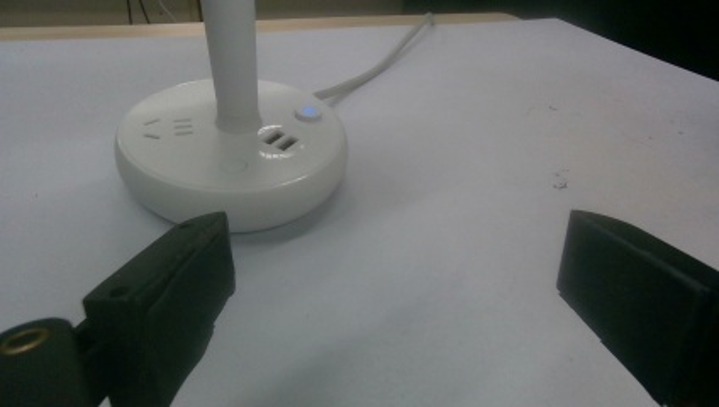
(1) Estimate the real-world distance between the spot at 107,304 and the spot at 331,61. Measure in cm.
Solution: 33.0 centimetres
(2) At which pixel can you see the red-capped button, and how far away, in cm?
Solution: Can't see any red-capped button
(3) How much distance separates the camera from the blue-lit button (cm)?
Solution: 20.9 centimetres
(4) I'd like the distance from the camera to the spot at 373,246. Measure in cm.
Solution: 18.4 centimetres
